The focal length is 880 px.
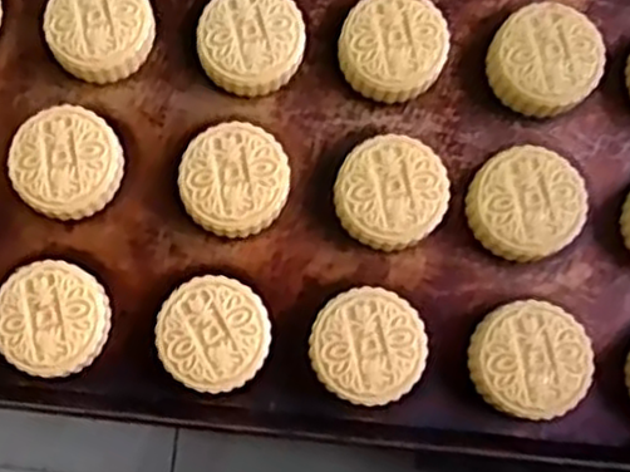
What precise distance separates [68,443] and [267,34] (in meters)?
0.967

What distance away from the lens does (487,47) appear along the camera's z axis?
1.869 feet

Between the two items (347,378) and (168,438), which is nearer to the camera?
(347,378)

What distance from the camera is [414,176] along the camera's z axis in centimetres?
52.6

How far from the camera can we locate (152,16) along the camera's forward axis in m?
0.545

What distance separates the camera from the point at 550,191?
0.528 metres

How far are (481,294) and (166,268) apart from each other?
19.3 cm

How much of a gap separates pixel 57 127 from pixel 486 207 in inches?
10.29

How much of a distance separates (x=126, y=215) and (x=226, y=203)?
2.80 inches

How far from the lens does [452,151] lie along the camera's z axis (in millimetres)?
561

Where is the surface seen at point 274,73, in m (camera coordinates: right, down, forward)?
(-0.026, -0.100, 0.539)

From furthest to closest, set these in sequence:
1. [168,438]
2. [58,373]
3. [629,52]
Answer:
[168,438] > [629,52] > [58,373]

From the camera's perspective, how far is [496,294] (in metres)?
0.545

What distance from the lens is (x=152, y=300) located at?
533 mm

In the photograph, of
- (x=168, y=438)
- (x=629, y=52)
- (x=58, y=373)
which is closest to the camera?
(x=58, y=373)

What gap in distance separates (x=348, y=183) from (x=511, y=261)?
0.369 ft

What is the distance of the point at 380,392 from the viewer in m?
0.506

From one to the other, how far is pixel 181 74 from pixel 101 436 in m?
0.909

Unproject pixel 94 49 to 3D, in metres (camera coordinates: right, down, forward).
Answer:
(-0.136, -0.115, 0.529)

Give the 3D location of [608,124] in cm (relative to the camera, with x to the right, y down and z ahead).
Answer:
(18.4, -7.1, 57.1)

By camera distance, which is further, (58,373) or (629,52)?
(629,52)

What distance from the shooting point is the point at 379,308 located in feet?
1.678
